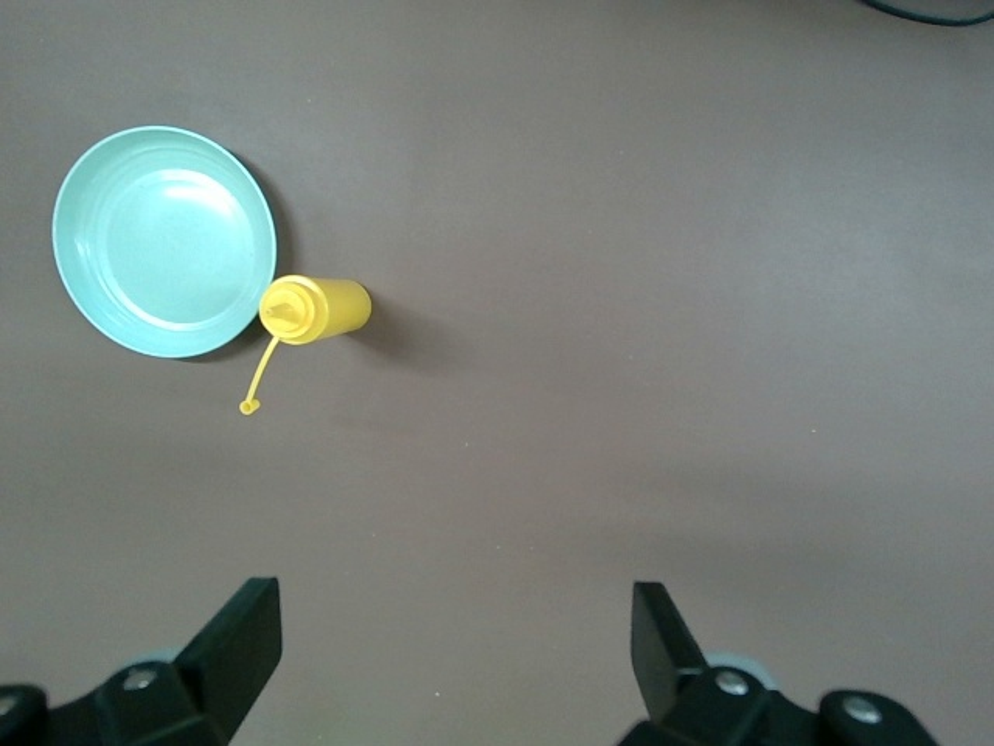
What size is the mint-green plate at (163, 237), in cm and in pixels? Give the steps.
Real span ≈ 19.7 cm
Edge pixels: (81, 158), (246, 324)
Span in the image = √((246 - 81)² + (324 - 158)²) = 234 px
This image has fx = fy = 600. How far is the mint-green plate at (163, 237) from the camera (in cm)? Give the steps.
Depth = focal length · real span / span in the image = 600 · 19.7 / 234 = 50.5 cm
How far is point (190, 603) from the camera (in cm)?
60.0
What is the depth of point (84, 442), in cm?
57.8
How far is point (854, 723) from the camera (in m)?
0.092
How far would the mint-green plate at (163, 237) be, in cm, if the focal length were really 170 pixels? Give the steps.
Depth = focal length · real span / span in the image = 170 · 19.7 / 234 = 14.3 cm
